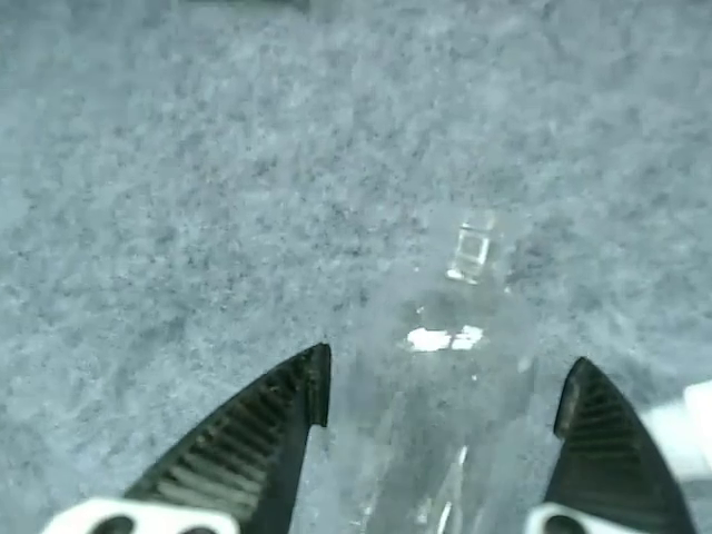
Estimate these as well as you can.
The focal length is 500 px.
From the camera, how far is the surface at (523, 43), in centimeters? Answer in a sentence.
From the lens, the surface at (523, 43) is about 12.1 cm away.
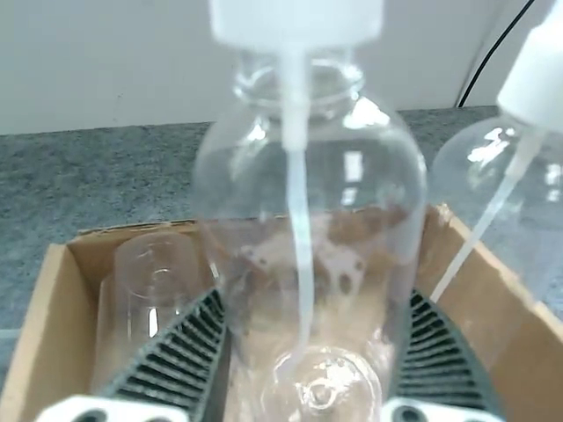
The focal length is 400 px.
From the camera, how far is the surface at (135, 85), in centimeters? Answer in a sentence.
From the lens, the surface at (135, 85) is about 44.0 cm away.
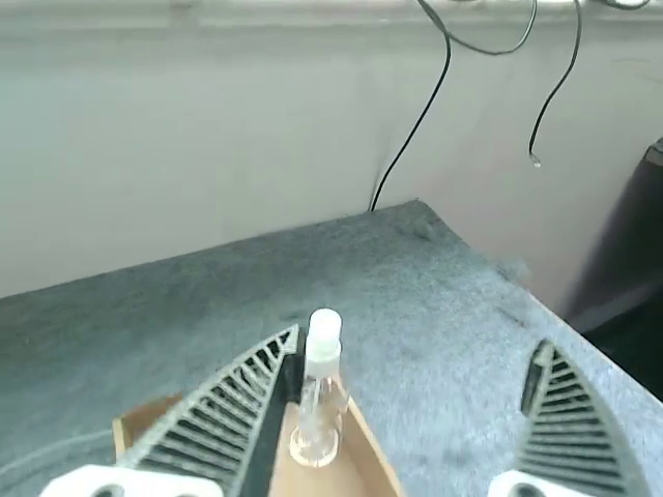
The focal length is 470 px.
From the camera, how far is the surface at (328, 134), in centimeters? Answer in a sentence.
From the lens, the surface at (328, 134) is about 51.1 cm away.
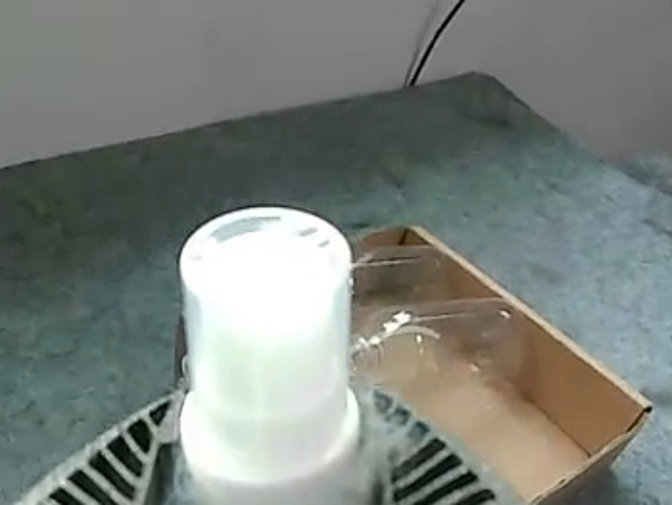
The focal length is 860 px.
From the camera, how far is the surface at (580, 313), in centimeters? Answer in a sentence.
From the lens, the surface at (580, 313) is about 51.7 cm away.
